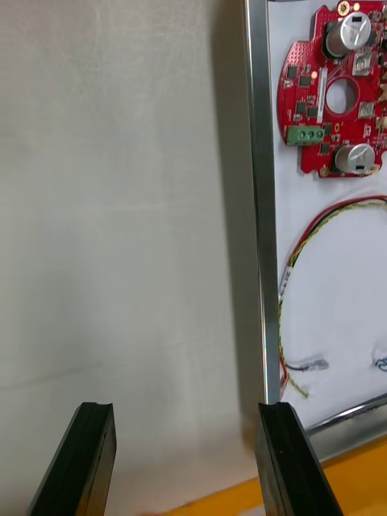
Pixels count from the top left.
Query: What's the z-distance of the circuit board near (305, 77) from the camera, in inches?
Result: Approximately 7.0 inches.
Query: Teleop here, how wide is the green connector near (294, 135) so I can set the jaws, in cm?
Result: Approximately 1.0 centimetres.
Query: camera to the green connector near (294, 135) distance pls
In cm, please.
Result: Approximately 18.5 centimetres.
